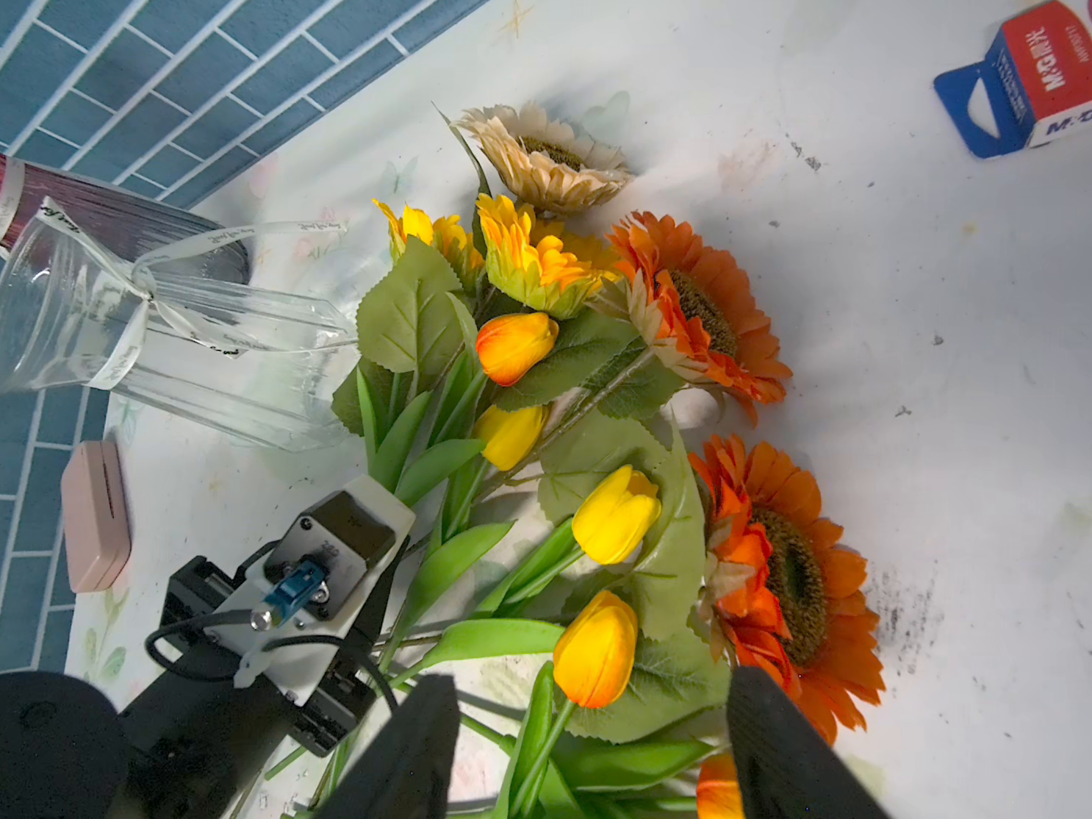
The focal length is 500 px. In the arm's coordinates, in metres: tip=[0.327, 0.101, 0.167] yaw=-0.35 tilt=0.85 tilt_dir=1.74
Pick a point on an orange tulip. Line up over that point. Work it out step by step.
Orange tulip: at (515, 337)
Spot straight below the gripper: (719, 623)
Error right in the image ~ -0.097 m
Error up in the image ~ 0.122 m
Image right, in the arm's axes = (cos(yaw), sin(yaw)) = (cos(-0.35), sin(-0.35)) = (0.939, -0.343)
Image up, in the arm's axes = (-sin(yaw), cos(yaw)) = (0.343, 0.939)
Move = error right * image right + error up * image up = -0.097 * (0.939, -0.343) + 0.122 * (0.343, 0.939) = (-0.049, 0.148) m
Goal = tip + move = (0.327, 0.101) + (-0.049, 0.148) = (0.278, 0.249) m
Length of the move = sqrt((-0.049)**2 + 0.148**2) = 0.156 m
Lined up before moving (within 0.02 m)? 0.156 >= 0.02, so no
